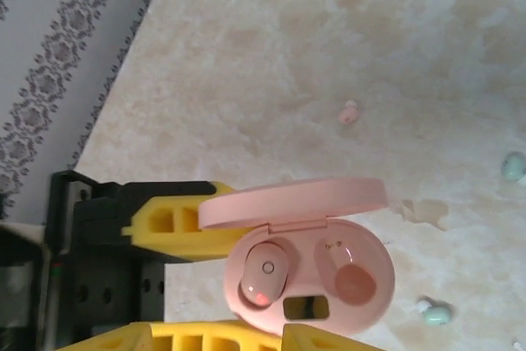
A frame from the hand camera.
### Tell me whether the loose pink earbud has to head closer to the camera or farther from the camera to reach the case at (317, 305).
closer

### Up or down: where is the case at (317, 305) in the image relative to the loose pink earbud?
down

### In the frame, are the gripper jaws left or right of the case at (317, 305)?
left

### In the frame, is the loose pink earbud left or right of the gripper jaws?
right

